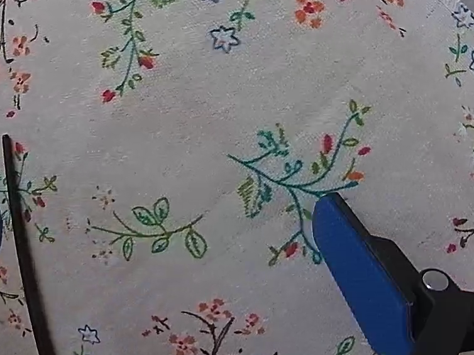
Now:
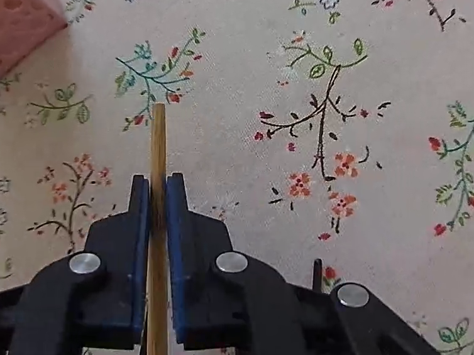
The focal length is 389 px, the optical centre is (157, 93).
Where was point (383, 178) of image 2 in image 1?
[51, 51]
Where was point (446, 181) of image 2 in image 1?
[112, 43]
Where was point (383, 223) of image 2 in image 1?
[53, 95]
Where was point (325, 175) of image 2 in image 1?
[7, 58]
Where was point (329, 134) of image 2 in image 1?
[8, 22]
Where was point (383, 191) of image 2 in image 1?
[50, 64]
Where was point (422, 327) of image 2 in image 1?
[111, 204]
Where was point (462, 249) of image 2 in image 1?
[139, 115]
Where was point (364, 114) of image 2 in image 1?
out of view
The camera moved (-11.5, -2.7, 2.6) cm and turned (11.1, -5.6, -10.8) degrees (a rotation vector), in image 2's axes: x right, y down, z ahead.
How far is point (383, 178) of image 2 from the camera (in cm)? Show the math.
In image 1: (51, 51)
Lens distortion: too large to triangulate
Estimated depth ~ 13.0 cm
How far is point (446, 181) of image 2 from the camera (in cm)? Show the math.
In image 1: (112, 43)
Lens distortion: too large to triangulate
Estimated depth ~ 11.8 cm
